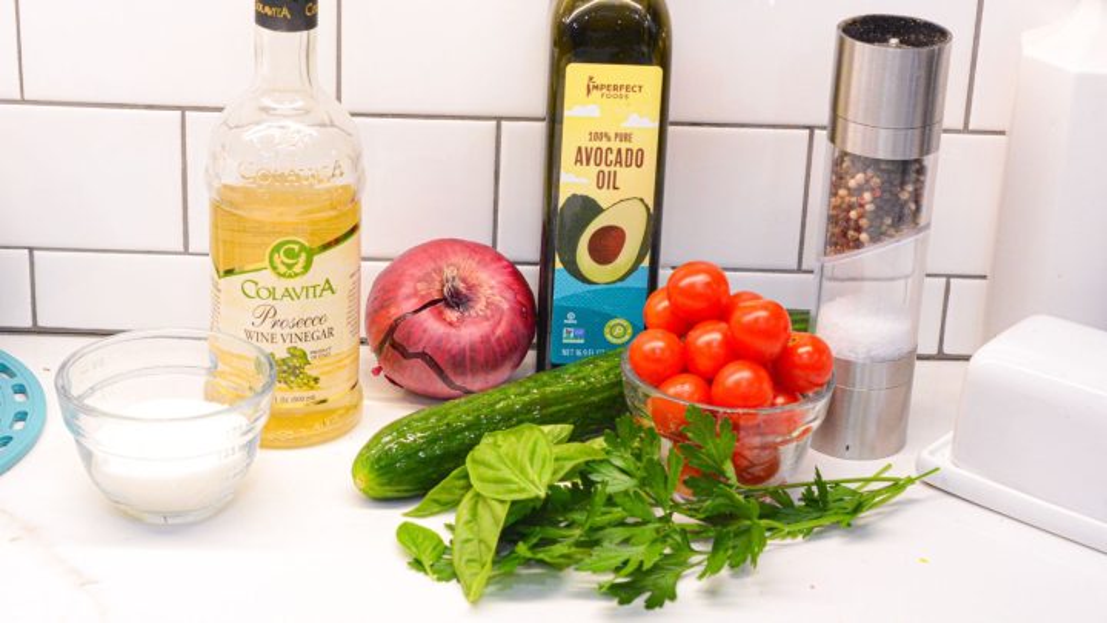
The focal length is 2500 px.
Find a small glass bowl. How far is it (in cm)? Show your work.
Pixel: (166, 419)
Opposite edges: (65, 419), (268, 417)
Size in pixels = sqrt((268 - 65)^2 + (419 - 417)^2) = 203 px
Physical size: about 9.6 cm
Depth = focal length * physical size / size in pixels = 2500 * 9.6 / 203 = 118.2 cm
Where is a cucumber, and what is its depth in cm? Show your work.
Pixel: (480, 414)
Opposite edges: (354, 473), (621, 374)
Size in pixels = sqrt((621 - 354)^2 + (473 - 374)^2) = 285 px
Physical size: about 14.1 cm
Depth = focal length * physical size / size in pixels = 2500 * 14.1 / 285 = 123.7 cm
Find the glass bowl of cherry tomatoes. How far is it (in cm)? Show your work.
Pixel: (729, 371)
Opposite edges: (646, 305), (809, 437)
Size in pixels = sqrt((809 - 646)^2 + (437 - 305)^2) = 210 px
Physical size: about 10.0 cm
Depth = focal length * physical size / size in pixels = 2500 * 10.0 / 210 = 119.0 cm
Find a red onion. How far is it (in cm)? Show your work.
Pixel: (449, 319)
Opposite edges: (368, 331), (534, 305)
Size in pixels = sqrt((534 - 368)^2 + (331 - 305)^2) = 168 px
Physical size: about 8.7 cm
Depth = focal length * physical size / size in pixels = 2500 * 8.7 / 168 = 129.5 cm
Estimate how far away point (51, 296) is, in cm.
137.5
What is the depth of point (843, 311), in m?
1.257
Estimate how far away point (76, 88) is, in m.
1.325
